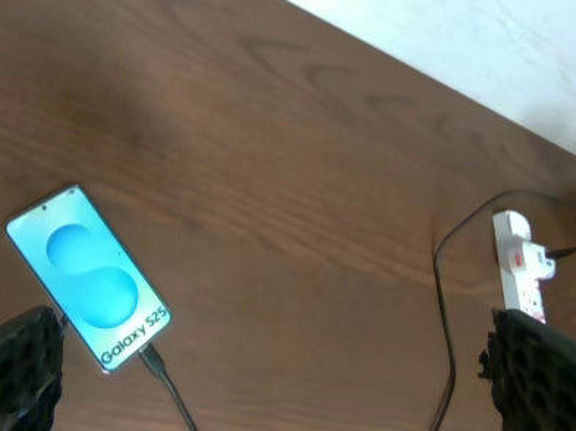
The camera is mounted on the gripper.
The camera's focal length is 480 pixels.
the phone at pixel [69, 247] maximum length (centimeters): 14.7
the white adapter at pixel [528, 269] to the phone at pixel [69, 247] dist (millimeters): 586
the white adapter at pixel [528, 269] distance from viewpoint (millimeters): 652
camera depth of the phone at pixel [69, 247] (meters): 0.388
